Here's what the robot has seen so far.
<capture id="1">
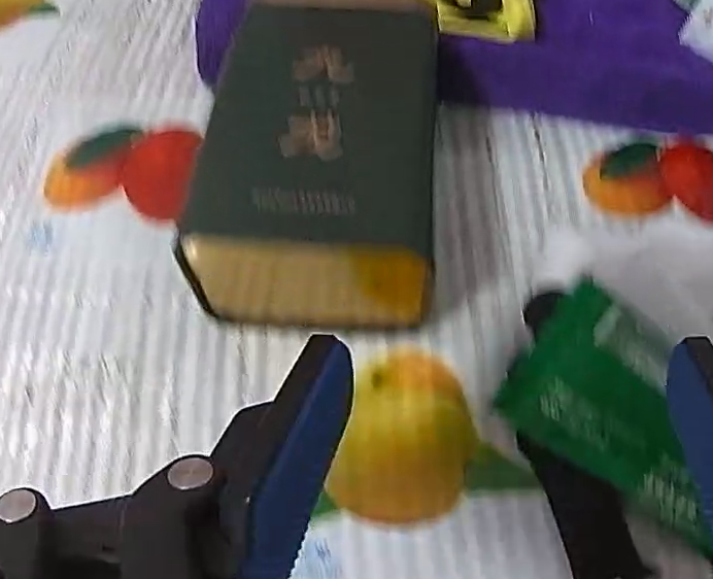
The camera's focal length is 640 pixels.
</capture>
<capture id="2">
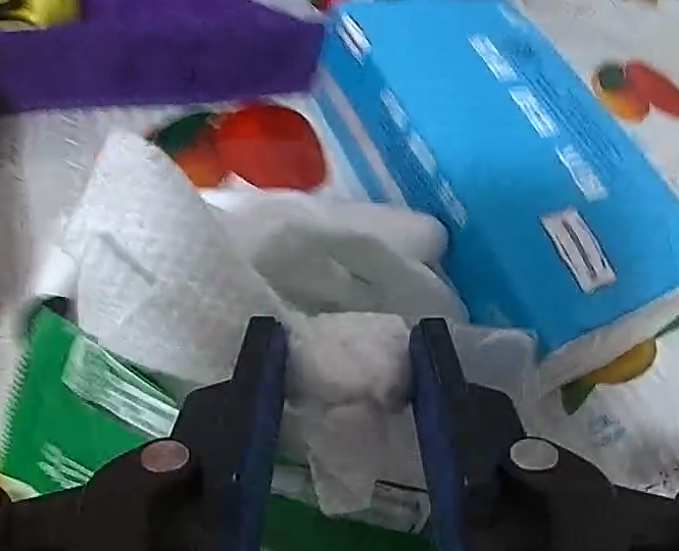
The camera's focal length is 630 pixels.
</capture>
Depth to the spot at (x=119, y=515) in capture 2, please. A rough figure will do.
about 7cm
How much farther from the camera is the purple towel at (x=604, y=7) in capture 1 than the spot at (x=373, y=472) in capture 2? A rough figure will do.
19cm
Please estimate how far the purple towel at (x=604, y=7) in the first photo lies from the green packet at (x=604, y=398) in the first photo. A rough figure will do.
about 24cm
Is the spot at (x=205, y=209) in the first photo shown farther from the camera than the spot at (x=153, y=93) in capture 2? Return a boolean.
false
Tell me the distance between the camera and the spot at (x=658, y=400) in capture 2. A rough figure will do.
about 22cm
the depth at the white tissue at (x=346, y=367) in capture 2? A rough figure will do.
about 12cm
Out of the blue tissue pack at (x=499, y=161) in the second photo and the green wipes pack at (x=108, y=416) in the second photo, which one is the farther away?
the blue tissue pack
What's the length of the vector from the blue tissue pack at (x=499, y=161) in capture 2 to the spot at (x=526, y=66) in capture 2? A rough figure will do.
about 5cm
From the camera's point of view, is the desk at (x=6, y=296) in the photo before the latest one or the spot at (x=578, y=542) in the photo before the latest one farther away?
the desk at (x=6, y=296) in the photo before the latest one
